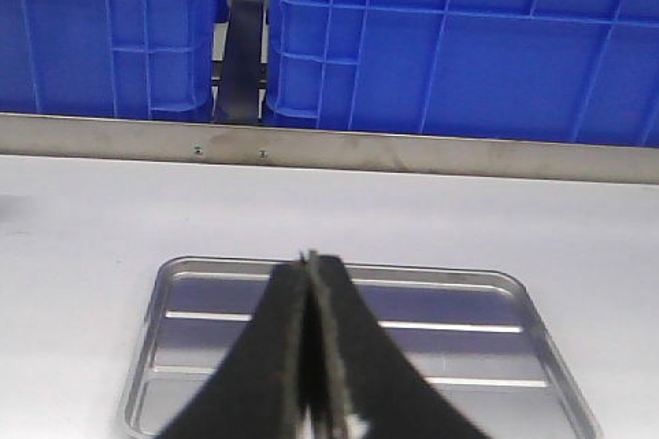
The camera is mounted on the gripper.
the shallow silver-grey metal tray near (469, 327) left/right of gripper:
Right.
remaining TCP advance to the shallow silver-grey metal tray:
0.25 m.
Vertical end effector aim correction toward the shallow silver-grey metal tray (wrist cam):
Down.
